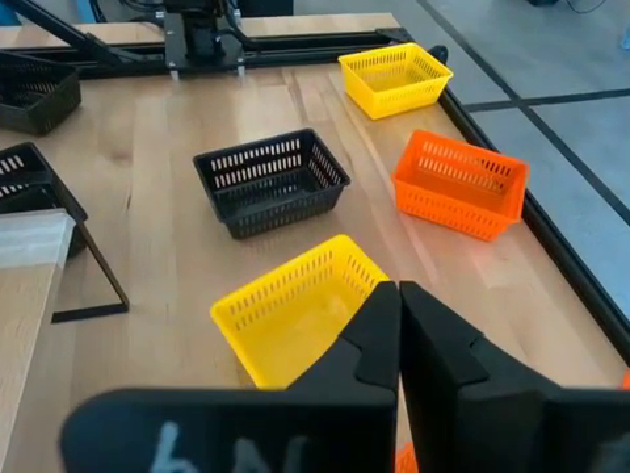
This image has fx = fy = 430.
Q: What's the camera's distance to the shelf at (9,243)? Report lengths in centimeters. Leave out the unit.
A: 31.2
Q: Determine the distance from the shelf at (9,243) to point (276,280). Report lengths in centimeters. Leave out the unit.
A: 20.7
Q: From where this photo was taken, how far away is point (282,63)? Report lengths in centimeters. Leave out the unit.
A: 76.0
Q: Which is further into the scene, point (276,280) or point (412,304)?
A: point (276,280)
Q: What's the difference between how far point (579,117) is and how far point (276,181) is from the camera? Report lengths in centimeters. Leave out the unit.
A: 151.8
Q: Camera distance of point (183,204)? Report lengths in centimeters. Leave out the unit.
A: 53.6
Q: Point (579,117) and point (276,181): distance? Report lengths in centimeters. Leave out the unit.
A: 217.1
